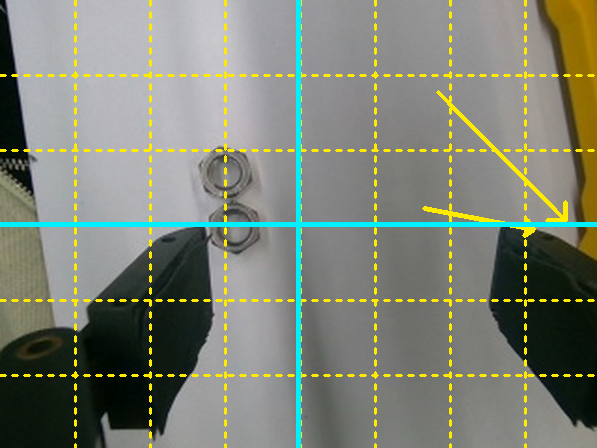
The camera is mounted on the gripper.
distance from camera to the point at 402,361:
18.9 cm
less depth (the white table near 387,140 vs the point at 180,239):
the point at 180,239
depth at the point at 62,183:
17.8 cm
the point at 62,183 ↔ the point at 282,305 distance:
10.9 cm
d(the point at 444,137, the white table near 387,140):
3.0 cm
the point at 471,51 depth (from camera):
20.0 cm
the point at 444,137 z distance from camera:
19.6 cm
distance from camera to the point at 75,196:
17.9 cm
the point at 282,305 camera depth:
18.5 cm
